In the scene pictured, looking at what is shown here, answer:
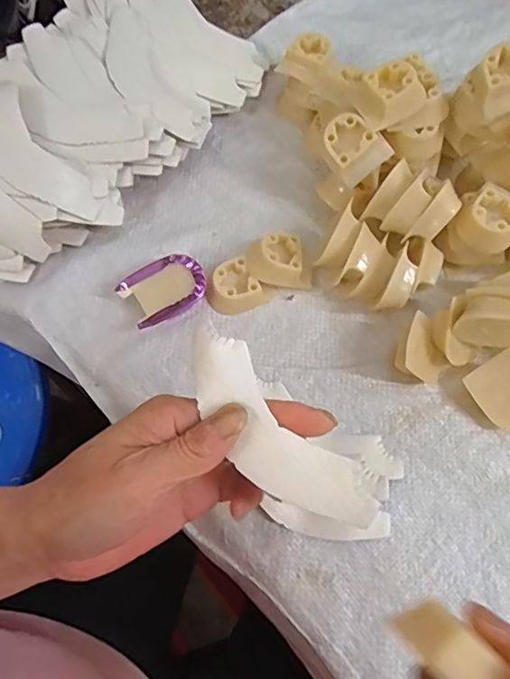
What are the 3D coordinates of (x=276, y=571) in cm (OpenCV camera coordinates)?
(1.3, 13.9, 31.3)

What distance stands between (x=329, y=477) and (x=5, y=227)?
269mm

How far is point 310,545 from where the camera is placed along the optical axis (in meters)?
0.32

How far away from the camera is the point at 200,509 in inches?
10.66

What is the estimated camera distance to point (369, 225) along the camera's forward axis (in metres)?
0.34

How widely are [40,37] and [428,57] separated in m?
0.31

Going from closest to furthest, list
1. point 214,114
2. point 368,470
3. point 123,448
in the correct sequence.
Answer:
point 123,448
point 368,470
point 214,114

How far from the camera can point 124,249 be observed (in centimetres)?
37.8

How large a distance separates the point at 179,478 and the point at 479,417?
0.22 metres

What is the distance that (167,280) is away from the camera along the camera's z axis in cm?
35.5

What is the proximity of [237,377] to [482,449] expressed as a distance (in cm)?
19.6

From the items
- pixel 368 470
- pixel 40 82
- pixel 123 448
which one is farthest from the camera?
pixel 40 82

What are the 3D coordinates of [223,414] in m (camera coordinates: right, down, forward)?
(-0.013, 0.032, 0.224)

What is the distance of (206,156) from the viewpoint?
40.5 cm

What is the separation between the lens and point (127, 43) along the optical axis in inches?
14.92

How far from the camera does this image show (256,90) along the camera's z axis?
1.331 feet

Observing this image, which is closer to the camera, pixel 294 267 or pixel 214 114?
pixel 294 267

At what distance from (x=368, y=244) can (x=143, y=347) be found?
16.7 cm

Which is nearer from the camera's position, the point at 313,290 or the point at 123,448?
the point at 123,448

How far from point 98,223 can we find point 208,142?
0.370 feet

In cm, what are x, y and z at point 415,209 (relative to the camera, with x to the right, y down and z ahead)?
(10.3, -8.4, 32.4)

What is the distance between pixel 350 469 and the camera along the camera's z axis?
231 millimetres
